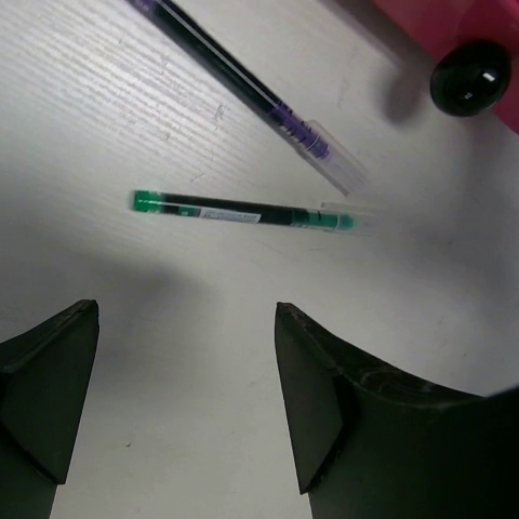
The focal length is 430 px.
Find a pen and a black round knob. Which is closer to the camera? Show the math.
Pen: pixel (343, 218), depth: about 21.8 cm
Black round knob: pixel (470, 78), depth: about 17.7 cm
Compare the depths: 17.7 < 21.8
Closer to the camera: black round knob
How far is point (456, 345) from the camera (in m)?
0.286
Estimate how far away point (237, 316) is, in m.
0.224
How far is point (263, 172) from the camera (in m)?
0.205
